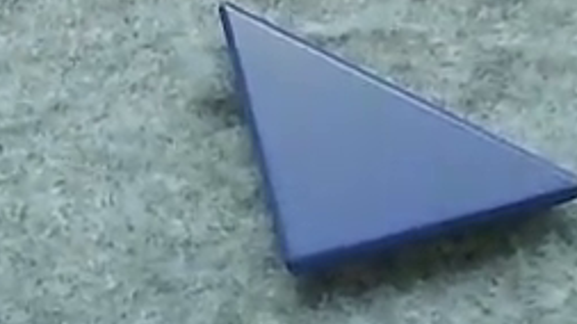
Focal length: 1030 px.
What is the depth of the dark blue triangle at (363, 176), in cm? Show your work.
True span ~ 3.1 cm
Endpoints: (317, 268), (405, 93)
Span in pixels = sqrt((405 - 317)**2 + (268 - 93)**2) = 196 px
Distance from the camera = focal length * true span / span in pixels = 1030 * 3.1 / 196 = 16.3 cm
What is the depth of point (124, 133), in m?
0.18
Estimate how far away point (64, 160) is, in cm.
18.2
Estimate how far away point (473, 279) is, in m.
0.16
